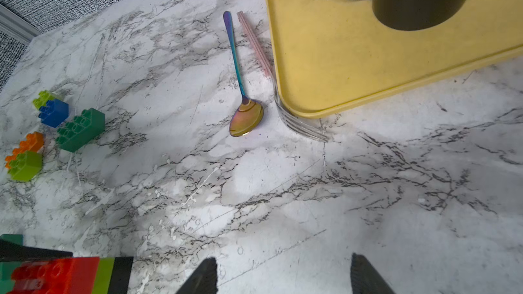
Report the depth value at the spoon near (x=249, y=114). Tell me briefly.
Looks like 22.3 centimeters.
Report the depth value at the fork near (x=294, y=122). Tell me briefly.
Looks like 20.6 centimeters.
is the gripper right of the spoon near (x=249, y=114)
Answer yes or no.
yes
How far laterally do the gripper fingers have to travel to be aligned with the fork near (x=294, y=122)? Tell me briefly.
Something like 1.1 centimeters right.
